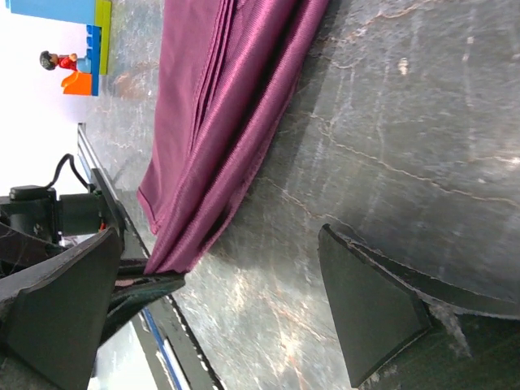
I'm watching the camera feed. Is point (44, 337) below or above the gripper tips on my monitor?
below
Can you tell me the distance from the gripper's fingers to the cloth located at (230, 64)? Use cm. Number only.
8.5
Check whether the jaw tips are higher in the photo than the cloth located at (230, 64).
no
